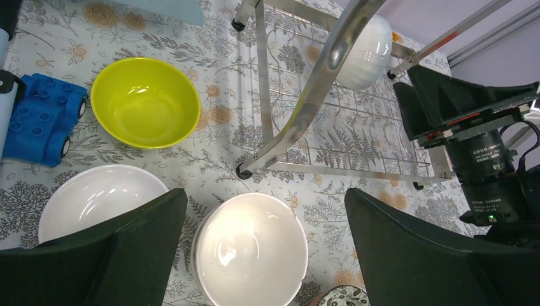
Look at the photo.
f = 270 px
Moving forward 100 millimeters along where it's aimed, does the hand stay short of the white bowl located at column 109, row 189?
No.
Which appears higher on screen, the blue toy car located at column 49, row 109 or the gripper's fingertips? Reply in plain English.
In the photo, the blue toy car located at column 49, row 109 appears higher than the gripper's fingertips.
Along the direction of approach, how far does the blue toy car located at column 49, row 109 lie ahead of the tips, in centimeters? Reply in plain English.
Only counting the approach direction, the blue toy car located at column 49, row 109 is forward of the fingertip plane by 12.7 centimeters.
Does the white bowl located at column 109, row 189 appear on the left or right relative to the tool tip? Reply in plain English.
To center on the white bowl located at column 109, row 189, the arm must translate left.
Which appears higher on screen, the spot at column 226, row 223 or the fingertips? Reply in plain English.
The fingertips are higher in the picture.
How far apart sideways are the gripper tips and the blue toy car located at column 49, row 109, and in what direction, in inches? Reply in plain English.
Measured sideways from the fingers, the position of the blue toy car located at column 49, row 109 is 8.6 inches to the left.
